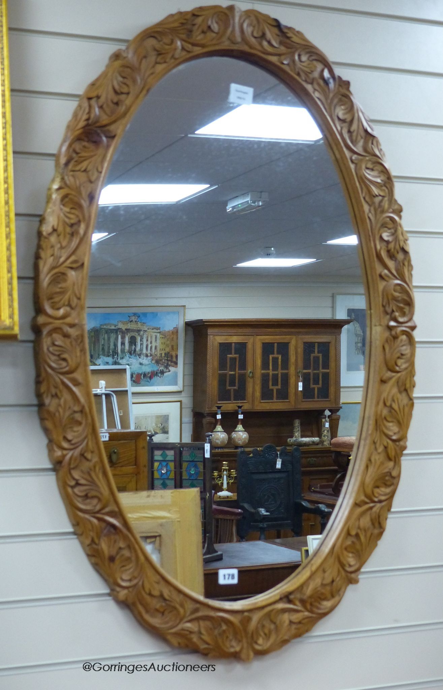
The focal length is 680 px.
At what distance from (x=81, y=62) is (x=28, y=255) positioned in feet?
1.33

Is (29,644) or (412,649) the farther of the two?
(412,649)

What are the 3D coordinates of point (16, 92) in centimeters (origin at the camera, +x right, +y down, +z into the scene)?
(-40, -49, 133)

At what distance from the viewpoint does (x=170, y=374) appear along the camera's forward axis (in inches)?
55.4

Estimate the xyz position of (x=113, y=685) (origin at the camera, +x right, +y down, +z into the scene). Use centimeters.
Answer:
(-21, 67, 135)

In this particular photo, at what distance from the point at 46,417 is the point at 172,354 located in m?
0.28

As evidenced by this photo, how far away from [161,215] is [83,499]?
23.4 inches

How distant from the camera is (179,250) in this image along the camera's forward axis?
1.46m

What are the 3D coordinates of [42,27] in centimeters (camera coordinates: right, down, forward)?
(-35, -63, 135)

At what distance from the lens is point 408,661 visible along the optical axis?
1594 mm

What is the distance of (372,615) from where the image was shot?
156 cm

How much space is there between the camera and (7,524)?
4.29 ft

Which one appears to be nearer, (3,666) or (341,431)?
(3,666)

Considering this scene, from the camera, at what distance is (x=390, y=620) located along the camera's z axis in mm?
1584

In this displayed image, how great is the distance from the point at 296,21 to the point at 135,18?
367 millimetres

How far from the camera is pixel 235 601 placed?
1404 mm

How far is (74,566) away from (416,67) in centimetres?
138

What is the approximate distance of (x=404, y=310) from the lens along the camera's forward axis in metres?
1.57

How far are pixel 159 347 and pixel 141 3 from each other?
28.1 inches

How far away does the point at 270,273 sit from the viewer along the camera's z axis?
1517 millimetres

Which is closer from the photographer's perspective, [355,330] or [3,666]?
[3,666]
